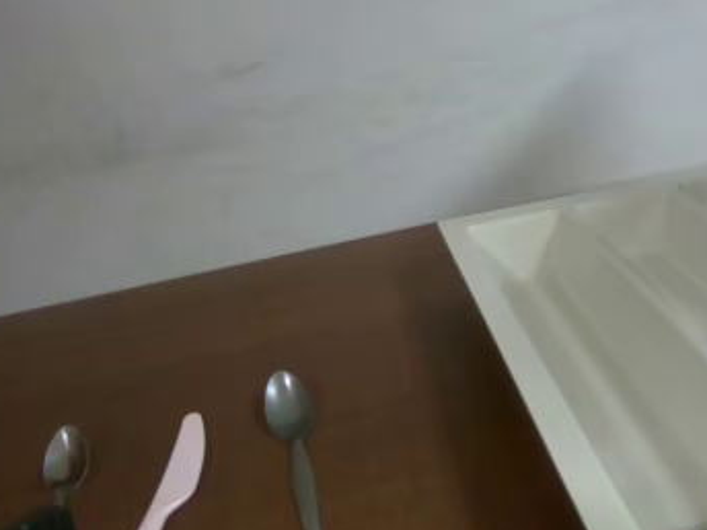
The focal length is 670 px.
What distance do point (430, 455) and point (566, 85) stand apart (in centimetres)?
39.1

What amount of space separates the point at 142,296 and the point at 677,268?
443 millimetres

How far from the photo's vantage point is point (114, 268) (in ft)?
2.076

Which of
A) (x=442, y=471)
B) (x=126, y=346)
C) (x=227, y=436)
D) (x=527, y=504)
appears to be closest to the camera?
(x=527, y=504)

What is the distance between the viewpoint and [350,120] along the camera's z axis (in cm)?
59.6

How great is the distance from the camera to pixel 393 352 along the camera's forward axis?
1.461 feet

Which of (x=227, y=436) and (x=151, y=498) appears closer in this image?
(x=151, y=498)

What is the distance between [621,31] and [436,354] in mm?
355

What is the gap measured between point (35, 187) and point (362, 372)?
35.4 cm

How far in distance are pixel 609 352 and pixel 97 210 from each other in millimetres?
449

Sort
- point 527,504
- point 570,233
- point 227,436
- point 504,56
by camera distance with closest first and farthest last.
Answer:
point 527,504
point 227,436
point 570,233
point 504,56

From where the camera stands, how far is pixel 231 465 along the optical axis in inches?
14.84

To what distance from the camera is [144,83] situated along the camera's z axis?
1.878ft

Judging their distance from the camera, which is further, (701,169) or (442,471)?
(701,169)

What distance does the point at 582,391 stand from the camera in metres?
0.379

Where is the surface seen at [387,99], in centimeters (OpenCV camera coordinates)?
(3.1, -14.4, 59.2)

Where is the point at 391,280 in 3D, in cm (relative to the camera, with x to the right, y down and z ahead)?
(3.2, 1.3, 53.9)

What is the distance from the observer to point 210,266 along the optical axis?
0.640m

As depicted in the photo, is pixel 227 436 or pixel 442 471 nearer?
pixel 442 471

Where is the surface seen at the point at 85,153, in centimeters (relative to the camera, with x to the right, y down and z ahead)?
(-22.7, -9.5, 59.1)

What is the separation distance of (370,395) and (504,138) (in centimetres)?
31.1

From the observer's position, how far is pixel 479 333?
44.4 cm

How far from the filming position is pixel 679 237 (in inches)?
18.45
